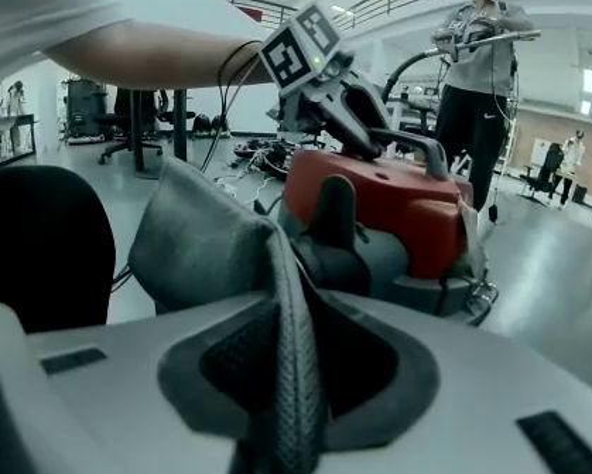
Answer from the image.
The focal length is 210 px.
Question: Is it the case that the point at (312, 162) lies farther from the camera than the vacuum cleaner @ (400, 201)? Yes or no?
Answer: yes

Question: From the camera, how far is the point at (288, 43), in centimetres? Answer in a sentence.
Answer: Measured from the camera, the point at (288, 43) is 15.6 cm away.

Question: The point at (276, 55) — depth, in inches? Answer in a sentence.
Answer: The point at (276, 55) sits 6.9 in from the camera.

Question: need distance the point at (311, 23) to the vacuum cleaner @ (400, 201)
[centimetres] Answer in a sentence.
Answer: A string stretched from the point at (311, 23) to the vacuum cleaner @ (400, 201) would measure 20.2 cm.

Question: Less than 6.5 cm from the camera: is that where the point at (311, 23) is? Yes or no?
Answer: no

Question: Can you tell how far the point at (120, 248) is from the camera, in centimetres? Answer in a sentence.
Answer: From the viewpoint of this photo, the point at (120, 248) is 70.3 cm away.

